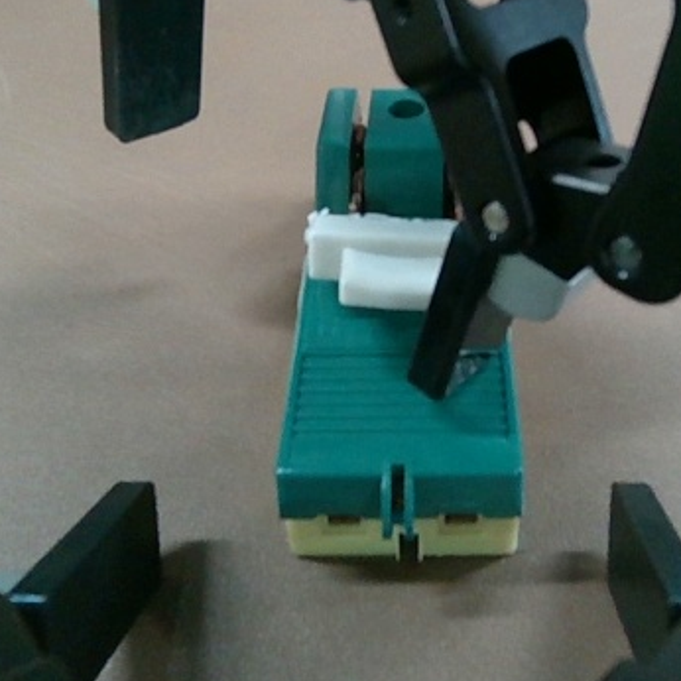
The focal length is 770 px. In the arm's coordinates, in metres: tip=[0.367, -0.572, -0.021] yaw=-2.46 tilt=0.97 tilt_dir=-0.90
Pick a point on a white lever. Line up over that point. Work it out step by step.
White lever: at (380, 260)
Where the gripper would land: (385, 529)
Gap right in the picture ≈ 0.000 m
Gap up in the picture ≈ 0.023 m
Picture right, in the arm's axes = (cos(yaw), sin(yaw)) = (cos(-2.46), sin(-2.46)) = (-0.777, -0.630)
Picture up, in the arm's axes = (-sin(yaw), cos(yaw)) = (0.630, -0.777)
Move = gap right × picture right + gap up × picture up = 0.000 × (-0.777, -0.630) + 0.023 × (0.630, -0.777) = (0.014, -0.018) m
Goal = tip + move = (0.367, -0.572) + (0.014, -0.018) = (0.381, -0.590) m
Length of the move = √(0.014² + (-0.018)²) = 0.023 m
Lined up before the move (within 0.02 m)? 0.023 ≥ 0.02, so no
